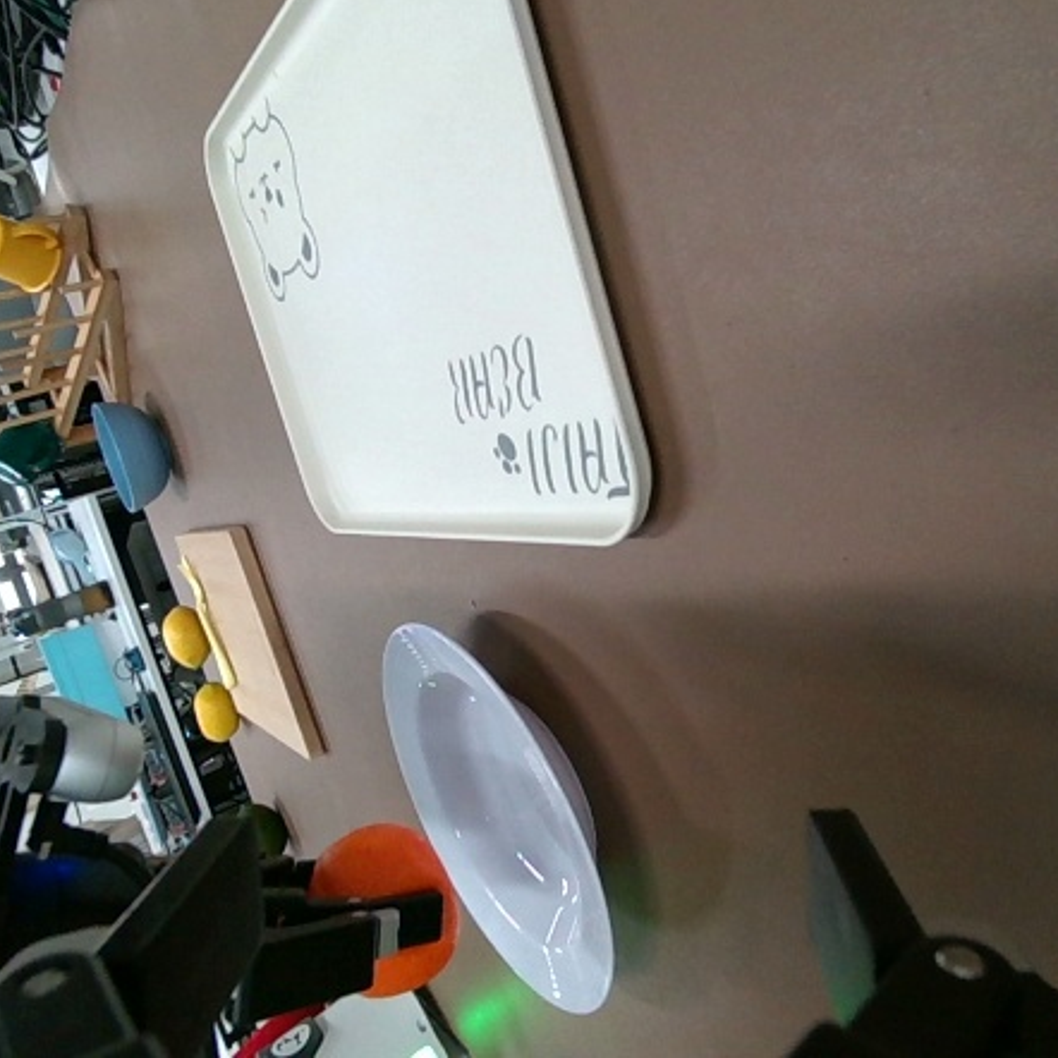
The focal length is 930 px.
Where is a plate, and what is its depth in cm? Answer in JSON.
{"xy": [506, 843], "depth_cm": 54.1}
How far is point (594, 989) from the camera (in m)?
0.439
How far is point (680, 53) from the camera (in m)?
0.264
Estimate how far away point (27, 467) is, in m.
1.145
